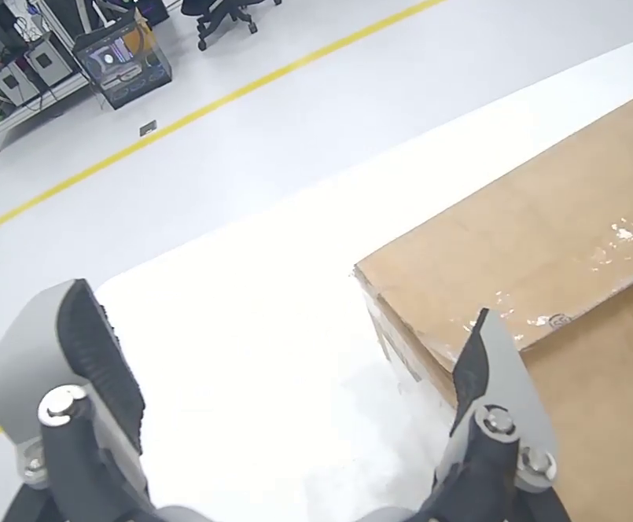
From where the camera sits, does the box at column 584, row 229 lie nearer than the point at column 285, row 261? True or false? true
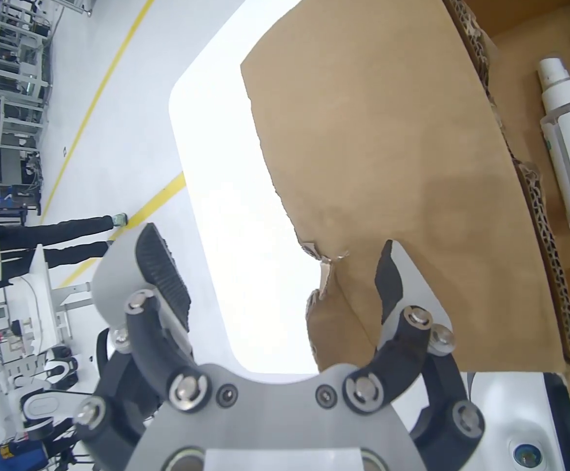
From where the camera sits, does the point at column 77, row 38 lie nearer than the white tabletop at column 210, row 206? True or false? false
